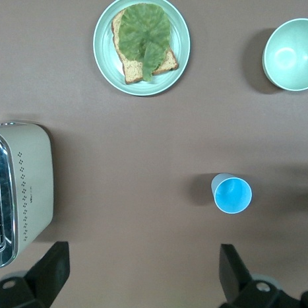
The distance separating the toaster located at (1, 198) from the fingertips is 36.6 centimetres.
